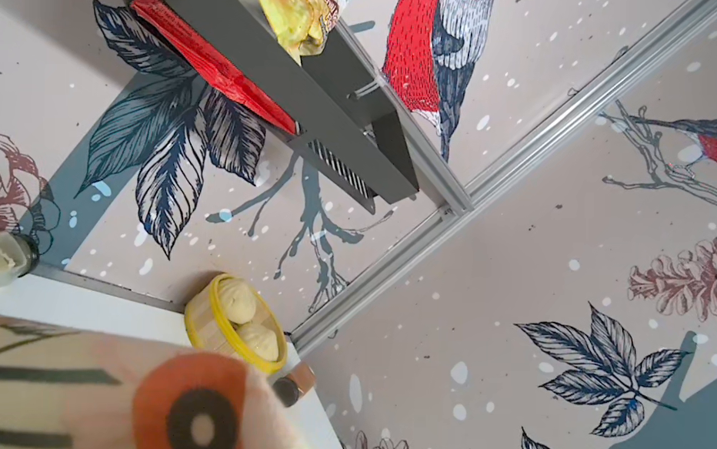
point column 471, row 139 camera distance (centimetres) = 93.2
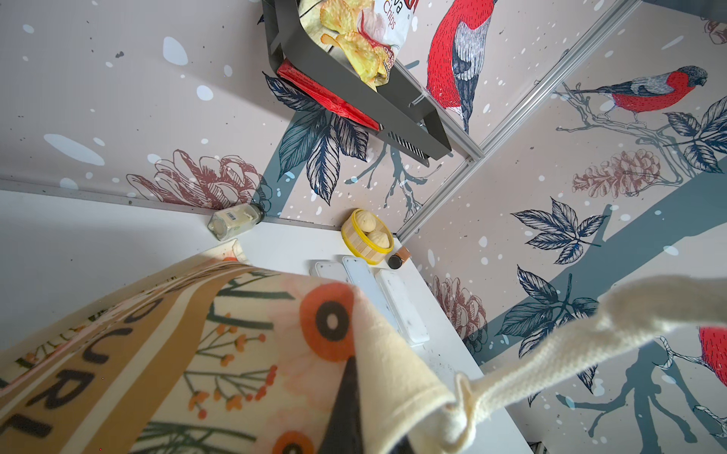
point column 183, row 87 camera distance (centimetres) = 39.4
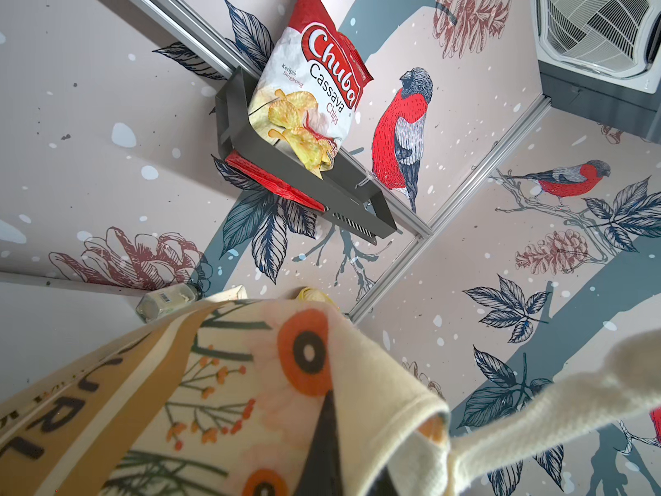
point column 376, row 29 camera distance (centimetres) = 50.1
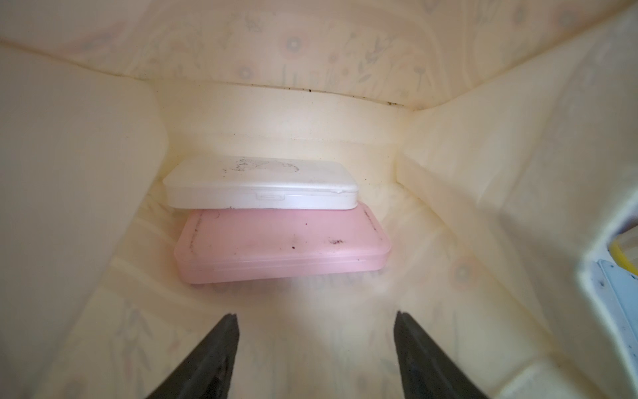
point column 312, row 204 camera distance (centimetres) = 23.8
